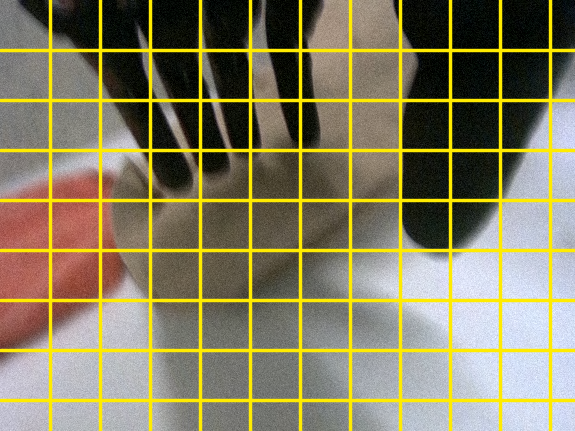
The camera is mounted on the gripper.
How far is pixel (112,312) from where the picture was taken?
That's 0.195 m.
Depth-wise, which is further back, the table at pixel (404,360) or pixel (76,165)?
Pixel (76,165), by depth.
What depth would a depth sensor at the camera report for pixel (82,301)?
0.200 m.
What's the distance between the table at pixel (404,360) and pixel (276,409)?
Roughly 0.053 m in a straight line.
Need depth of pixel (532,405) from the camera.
Around 0.117 m.
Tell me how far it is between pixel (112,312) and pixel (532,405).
My estimate is 0.195 m.
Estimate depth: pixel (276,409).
About 0.134 m from the camera.
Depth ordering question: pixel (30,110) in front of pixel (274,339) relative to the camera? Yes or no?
no
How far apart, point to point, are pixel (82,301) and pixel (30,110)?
Looks like 0.515 m.
